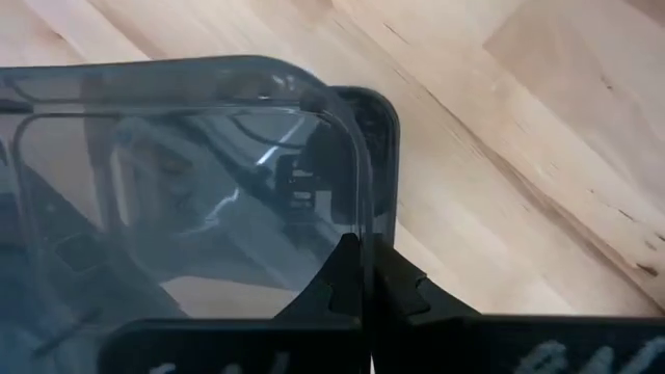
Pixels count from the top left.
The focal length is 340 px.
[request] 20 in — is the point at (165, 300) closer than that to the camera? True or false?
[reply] true
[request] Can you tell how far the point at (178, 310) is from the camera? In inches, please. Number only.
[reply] 11.8
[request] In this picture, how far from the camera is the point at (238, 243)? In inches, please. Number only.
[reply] 11.0
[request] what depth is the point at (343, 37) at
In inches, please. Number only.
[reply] 10.3
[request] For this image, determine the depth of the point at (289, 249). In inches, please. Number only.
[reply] 10.7
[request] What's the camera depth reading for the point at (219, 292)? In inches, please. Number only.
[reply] 11.5
